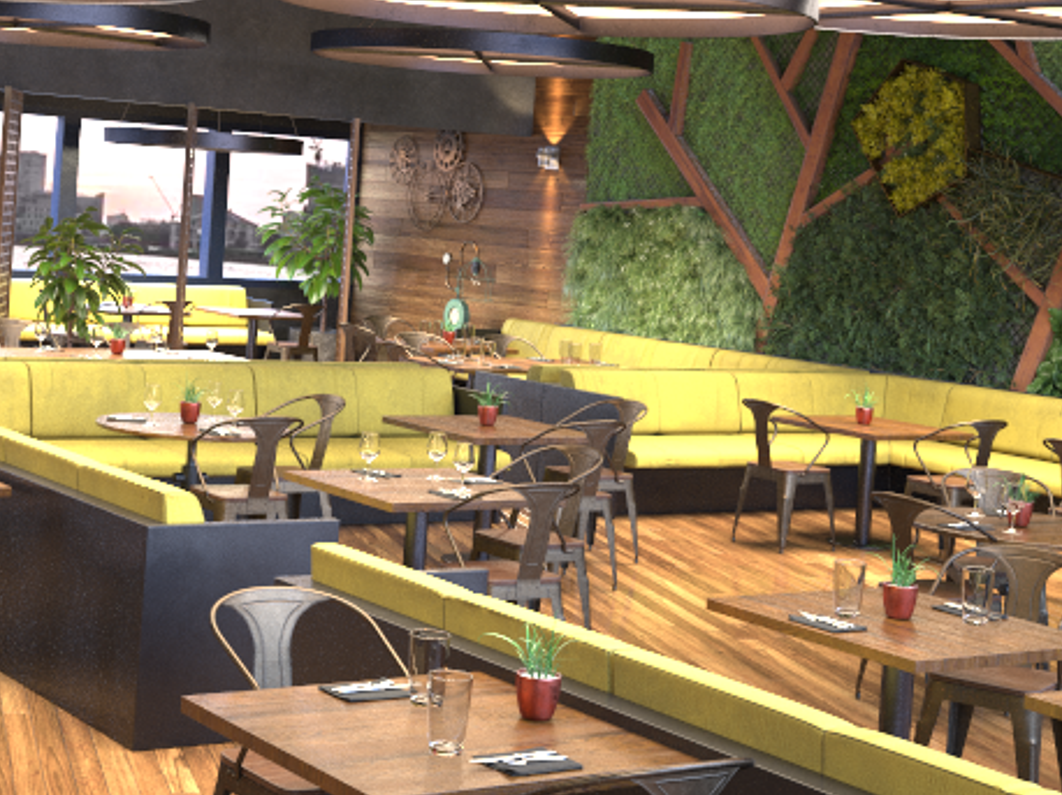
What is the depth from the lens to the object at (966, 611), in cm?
681.6
